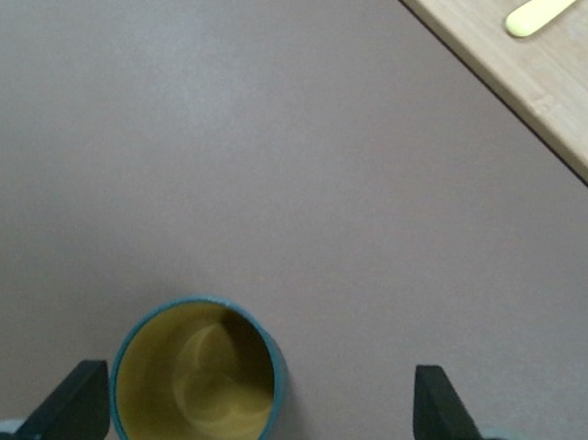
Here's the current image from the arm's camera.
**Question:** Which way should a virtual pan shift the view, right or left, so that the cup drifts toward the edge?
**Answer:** Right.

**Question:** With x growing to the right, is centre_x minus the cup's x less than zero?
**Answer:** No.

